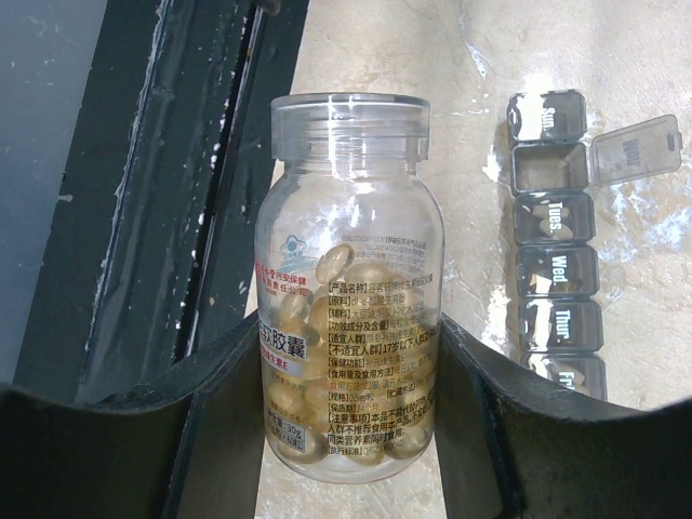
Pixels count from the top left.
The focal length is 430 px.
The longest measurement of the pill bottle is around 9 centimetres.
